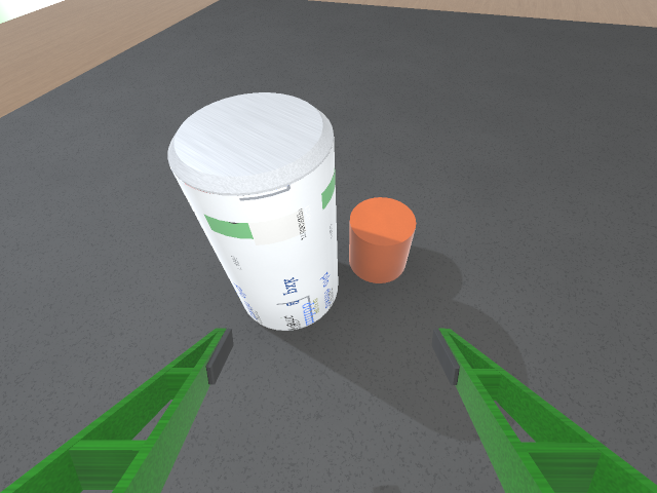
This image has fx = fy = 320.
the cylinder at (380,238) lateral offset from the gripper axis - 2.9 centimetres right.
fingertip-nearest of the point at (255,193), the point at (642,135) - The point at (255,193).
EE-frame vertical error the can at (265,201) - 4.7 centimetres up.
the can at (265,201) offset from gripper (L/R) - 2.4 centimetres left.
